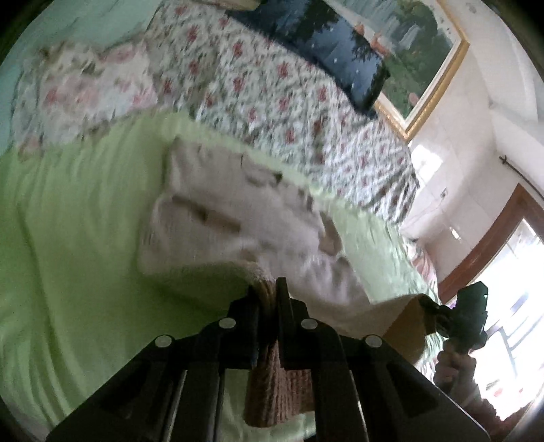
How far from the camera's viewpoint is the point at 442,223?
61.33 inches

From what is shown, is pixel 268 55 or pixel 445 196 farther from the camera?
pixel 445 196

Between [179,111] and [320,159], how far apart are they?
0.509 m

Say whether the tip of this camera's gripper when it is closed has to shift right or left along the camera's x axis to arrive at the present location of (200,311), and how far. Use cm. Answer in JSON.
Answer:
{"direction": "left", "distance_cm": 8.0}

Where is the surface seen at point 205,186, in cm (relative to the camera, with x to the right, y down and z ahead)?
(-12.3, -8.4, 39.7)

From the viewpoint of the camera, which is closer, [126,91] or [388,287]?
[126,91]

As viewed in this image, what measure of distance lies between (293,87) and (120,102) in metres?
0.483

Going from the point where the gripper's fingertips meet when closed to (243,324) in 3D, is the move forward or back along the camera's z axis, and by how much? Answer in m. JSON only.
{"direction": "back", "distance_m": 0.047}

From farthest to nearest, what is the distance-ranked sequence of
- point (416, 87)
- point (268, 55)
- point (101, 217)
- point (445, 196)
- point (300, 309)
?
point (445, 196)
point (416, 87)
point (268, 55)
point (101, 217)
point (300, 309)

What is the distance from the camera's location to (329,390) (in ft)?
0.152

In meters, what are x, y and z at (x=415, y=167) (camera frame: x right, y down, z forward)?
(1.002, -0.417, 1.135)

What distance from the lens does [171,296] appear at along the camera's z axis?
0.218 m

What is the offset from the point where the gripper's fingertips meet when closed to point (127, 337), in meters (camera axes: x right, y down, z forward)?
(-0.140, 0.074, 0.023)

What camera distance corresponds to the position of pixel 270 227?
0.441 metres

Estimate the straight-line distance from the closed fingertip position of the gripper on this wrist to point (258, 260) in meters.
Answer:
0.218

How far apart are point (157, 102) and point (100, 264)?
1.633ft

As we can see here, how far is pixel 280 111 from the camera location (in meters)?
0.581

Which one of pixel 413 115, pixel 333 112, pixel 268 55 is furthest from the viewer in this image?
pixel 413 115

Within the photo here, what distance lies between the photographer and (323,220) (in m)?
0.616

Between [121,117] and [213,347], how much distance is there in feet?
1.731

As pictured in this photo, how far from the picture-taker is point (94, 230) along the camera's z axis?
0.672 feet

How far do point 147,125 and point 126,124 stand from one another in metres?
0.056

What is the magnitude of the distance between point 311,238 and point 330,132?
1.324ft

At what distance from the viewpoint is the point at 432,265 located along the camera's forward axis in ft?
5.135

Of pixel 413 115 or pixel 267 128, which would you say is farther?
pixel 413 115

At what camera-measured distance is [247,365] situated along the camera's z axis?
0.066 meters

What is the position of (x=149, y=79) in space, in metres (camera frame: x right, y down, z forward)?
(-0.310, -0.390, 0.381)
